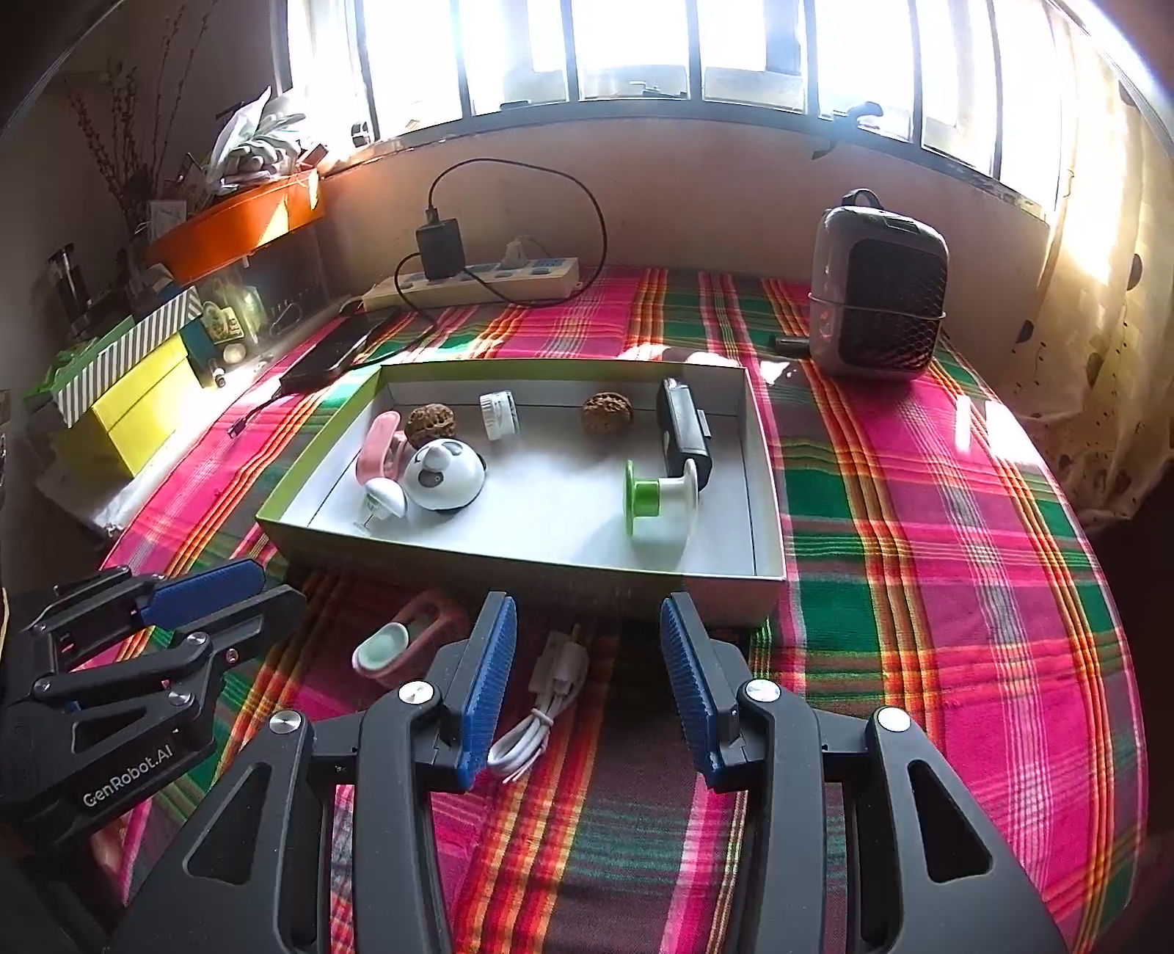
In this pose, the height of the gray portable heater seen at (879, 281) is 5.1 inches.
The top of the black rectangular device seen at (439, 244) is 3.5 inches above the table.
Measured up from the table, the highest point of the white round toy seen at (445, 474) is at 1.1 inches.
